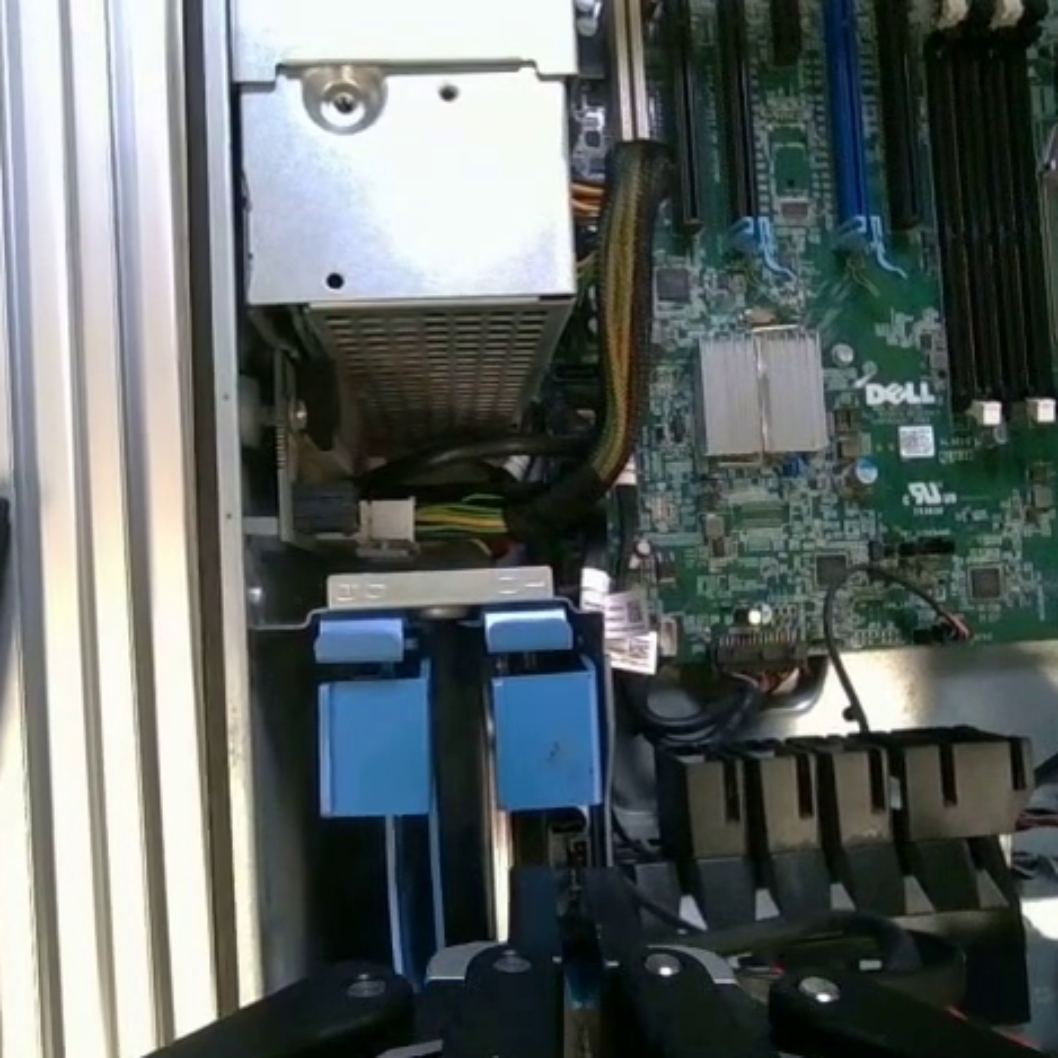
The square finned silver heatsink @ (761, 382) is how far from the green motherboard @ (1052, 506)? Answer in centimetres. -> 12 centimetres
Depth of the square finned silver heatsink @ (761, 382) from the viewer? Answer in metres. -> 0.31 metres
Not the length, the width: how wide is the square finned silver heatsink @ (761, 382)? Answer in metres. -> 0.04 metres
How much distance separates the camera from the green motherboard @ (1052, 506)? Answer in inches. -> 13 inches
